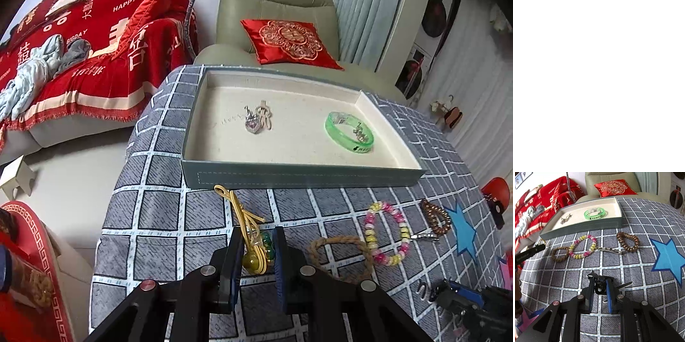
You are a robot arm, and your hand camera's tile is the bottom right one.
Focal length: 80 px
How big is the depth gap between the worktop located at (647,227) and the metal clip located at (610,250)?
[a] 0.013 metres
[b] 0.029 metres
[b] 0.029 metres
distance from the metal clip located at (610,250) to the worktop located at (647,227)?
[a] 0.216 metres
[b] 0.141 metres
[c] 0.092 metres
[b] 0.141 metres
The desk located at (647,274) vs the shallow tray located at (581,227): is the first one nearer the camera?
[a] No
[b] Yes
[b] Yes
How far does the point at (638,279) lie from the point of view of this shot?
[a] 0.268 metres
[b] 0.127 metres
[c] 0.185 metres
[b] 0.127 metres
